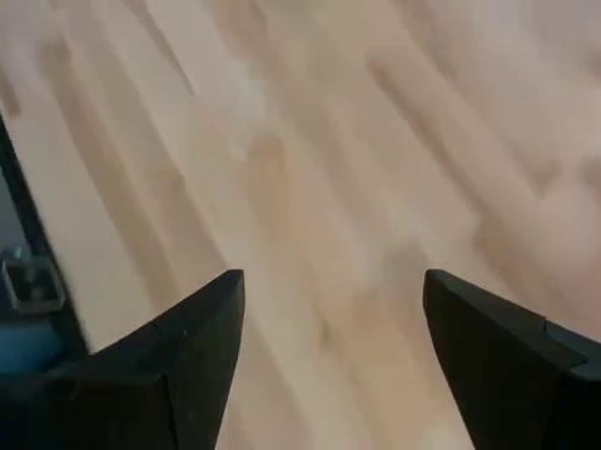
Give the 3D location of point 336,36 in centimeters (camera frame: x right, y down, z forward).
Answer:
(2.9, -15.5, 33.1)

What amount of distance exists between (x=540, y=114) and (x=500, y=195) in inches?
2.54

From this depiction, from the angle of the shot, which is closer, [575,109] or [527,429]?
[527,429]

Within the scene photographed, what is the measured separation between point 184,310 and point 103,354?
1.8cm

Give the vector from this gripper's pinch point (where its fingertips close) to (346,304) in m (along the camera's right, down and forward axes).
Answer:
(0.021, 0.040, 0.186)

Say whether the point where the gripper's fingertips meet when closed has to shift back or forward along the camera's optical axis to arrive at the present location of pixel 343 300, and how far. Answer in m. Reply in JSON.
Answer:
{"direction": "forward", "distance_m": 0.187}

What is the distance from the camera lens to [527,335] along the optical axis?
0.227 ft

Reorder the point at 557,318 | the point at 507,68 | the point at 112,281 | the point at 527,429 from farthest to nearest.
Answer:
the point at 112,281 > the point at 507,68 > the point at 557,318 > the point at 527,429

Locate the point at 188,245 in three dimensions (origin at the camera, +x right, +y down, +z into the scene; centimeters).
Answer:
(-9.2, 1.7, 33.5)

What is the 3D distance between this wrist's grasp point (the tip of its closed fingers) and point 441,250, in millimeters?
195

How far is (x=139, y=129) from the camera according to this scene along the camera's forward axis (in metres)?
0.37

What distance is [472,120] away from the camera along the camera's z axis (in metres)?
0.29

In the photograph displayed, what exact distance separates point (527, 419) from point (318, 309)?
23.7cm

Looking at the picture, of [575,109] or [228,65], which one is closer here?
[575,109]

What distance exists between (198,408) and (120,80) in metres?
0.38

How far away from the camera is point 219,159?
0.34 metres

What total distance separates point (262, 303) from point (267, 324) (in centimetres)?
1.6

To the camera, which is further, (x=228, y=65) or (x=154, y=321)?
(x=228, y=65)

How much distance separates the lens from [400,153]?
0.992 ft

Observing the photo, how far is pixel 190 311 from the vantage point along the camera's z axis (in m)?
0.08

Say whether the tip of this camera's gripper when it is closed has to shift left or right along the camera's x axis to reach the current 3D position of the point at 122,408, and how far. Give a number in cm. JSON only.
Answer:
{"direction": "left", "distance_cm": 3.3}

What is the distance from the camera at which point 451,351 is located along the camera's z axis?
0.300 ft

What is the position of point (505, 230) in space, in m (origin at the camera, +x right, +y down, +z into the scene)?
(0.140, 0.004, 0.275)

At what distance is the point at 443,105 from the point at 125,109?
0.910 ft

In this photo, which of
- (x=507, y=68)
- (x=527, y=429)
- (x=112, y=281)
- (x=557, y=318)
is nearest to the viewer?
(x=527, y=429)

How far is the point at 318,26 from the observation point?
33.7 cm

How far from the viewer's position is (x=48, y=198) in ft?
1.25
